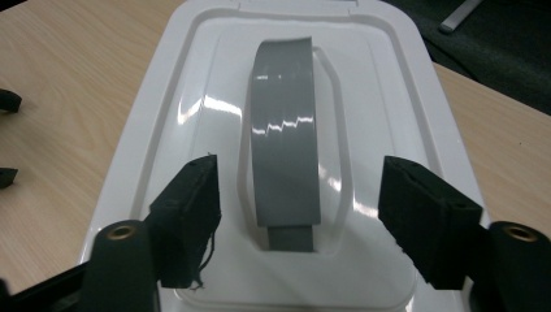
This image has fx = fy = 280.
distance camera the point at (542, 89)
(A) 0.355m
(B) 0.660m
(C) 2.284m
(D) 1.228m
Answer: (D) 1.228m
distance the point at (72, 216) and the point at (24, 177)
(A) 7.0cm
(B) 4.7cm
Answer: (A) 7.0cm
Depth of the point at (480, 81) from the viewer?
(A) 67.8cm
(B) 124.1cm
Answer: (B) 124.1cm
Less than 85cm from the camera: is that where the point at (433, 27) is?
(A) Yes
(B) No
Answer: (B) No
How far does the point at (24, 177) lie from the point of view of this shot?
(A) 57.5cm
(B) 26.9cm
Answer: (B) 26.9cm
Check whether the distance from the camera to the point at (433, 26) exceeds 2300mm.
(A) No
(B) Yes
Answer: (A) No
